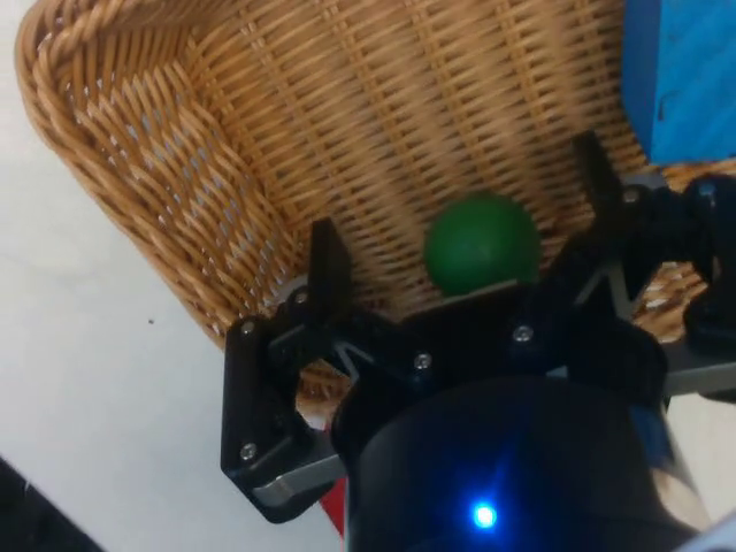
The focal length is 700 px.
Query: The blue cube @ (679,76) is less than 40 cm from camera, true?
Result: yes
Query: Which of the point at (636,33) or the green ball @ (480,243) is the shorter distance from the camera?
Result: the point at (636,33)
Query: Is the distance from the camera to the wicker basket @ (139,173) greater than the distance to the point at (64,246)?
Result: no
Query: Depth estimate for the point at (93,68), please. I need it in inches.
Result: approx. 9.0 in
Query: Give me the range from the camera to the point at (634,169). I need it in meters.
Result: approx. 0.262 m
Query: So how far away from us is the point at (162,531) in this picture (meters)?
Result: approx. 0.469 m
